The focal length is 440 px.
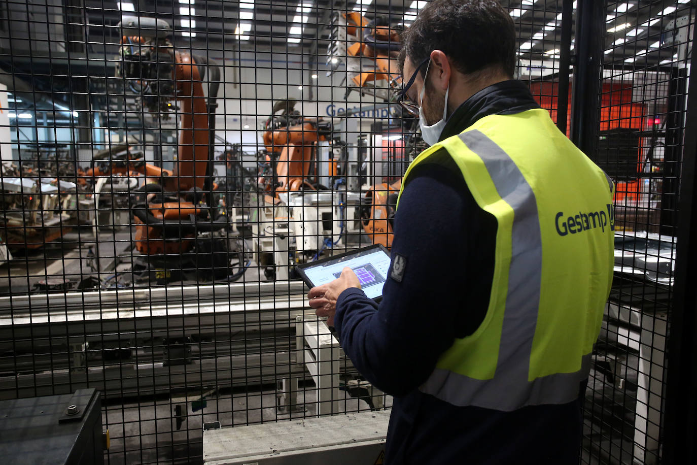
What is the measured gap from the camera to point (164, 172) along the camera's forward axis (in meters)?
4.41

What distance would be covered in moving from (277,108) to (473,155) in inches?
225

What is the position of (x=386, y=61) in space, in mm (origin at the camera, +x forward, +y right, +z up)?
(4168, 357, 1612)

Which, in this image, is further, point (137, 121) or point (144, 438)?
point (137, 121)

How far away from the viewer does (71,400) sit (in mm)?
1436

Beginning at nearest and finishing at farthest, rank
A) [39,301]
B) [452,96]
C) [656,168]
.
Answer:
1. [452,96]
2. [39,301]
3. [656,168]

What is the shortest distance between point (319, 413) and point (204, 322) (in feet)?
2.26

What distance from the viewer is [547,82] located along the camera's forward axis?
1.97 m

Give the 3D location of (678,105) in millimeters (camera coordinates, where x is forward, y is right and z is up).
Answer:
(2094, 1568, 603)

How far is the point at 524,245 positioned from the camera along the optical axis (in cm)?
82

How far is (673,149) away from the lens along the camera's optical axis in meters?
2.64

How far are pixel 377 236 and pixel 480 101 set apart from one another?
4.32 m

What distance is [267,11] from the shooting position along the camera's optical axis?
1828 millimetres

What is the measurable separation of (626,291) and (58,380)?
318cm

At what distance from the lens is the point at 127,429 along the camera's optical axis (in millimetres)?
2965

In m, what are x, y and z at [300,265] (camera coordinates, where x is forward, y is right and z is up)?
(1.32, -0.14, -0.10)

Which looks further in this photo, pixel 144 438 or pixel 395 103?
pixel 144 438

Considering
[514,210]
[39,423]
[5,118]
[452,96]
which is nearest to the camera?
[514,210]

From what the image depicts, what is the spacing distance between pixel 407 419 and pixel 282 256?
163 inches

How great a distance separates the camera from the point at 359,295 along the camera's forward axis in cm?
104

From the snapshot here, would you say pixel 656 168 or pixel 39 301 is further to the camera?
pixel 656 168

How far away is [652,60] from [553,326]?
7.90m

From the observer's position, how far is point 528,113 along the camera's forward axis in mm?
943
